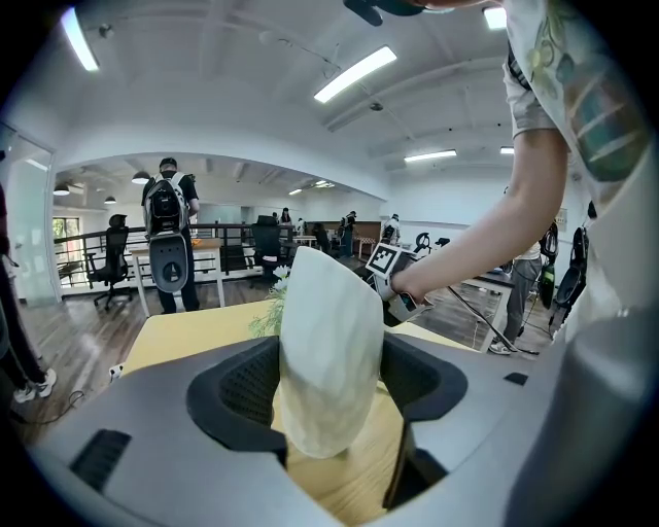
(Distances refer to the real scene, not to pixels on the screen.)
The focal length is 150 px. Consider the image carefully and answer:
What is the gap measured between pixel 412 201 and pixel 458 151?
2155mm

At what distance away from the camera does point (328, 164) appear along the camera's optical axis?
3.605 meters

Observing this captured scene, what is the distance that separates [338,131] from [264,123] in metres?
1.993

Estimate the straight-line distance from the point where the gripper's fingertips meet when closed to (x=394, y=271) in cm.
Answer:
21.5

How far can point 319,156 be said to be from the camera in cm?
341.3

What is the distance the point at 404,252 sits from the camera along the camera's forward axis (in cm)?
28.3

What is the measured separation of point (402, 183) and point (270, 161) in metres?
4.491

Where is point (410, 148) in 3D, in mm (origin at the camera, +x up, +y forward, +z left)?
(3221, 3568, -2293)

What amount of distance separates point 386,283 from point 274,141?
3733mm

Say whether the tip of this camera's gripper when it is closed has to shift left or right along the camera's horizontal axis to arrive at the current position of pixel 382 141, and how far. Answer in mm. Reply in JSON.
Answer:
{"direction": "right", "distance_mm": 1493}

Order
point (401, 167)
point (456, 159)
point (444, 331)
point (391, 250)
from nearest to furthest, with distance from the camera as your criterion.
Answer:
1. point (391, 250)
2. point (444, 331)
3. point (456, 159)
4. point (401, 167)

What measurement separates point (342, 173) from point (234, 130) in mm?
2767

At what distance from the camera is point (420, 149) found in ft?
11.517

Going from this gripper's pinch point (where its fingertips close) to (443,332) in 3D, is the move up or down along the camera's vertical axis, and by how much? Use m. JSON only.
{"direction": "down", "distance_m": 0.827}

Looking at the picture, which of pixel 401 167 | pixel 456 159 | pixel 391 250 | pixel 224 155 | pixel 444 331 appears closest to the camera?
pixel 391 250

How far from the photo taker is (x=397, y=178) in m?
5.053

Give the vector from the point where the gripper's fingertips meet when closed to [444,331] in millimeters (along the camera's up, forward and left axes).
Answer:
(-826, 1485, -1424)

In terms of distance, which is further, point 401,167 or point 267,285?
point 401,167

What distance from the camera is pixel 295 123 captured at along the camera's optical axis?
2.838 m

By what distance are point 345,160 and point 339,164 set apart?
0.309 meters

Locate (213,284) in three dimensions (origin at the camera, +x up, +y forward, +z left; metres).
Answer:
(-0.390, 2.292, 1.975)

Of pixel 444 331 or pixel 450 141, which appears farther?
pixel 450 141

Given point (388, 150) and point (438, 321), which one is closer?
point (438, 321)

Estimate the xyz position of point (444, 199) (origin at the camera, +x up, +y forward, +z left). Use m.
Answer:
(1.971, 4.060, -3.599)

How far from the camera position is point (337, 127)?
3.168 meters

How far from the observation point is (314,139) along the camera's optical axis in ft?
10.643

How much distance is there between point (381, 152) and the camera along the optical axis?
4.050m
